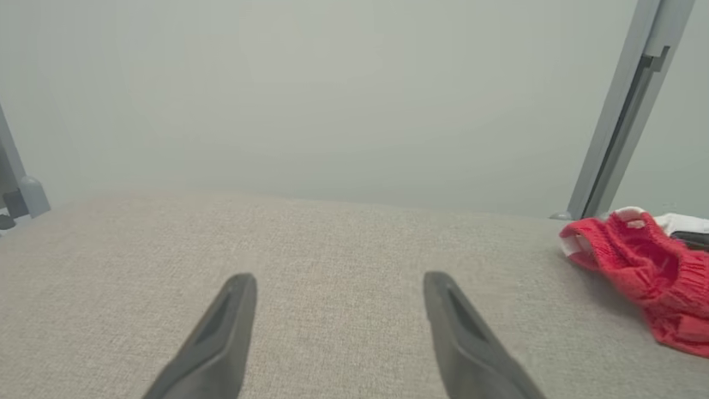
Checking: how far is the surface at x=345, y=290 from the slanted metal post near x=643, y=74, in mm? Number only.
608
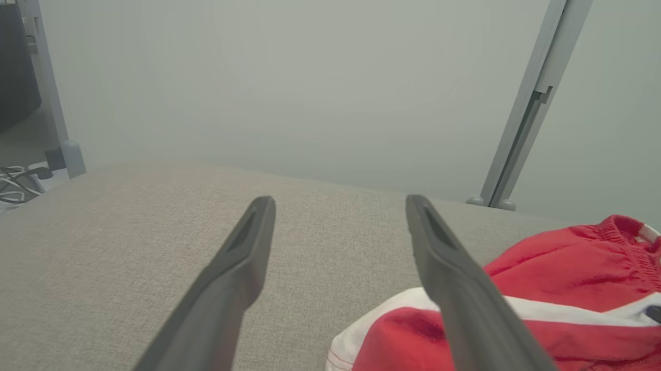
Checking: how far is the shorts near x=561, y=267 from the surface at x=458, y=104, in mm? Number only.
486
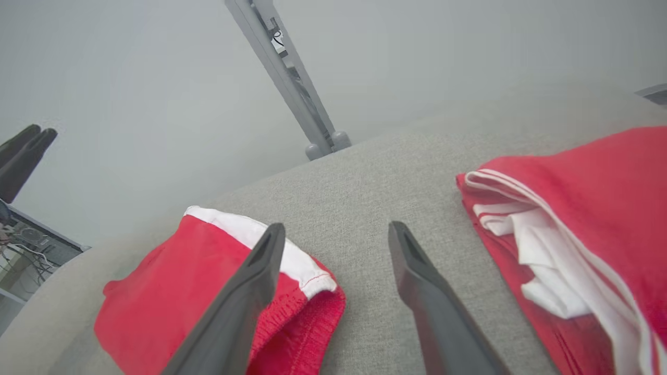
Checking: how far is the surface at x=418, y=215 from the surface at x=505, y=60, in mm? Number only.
447
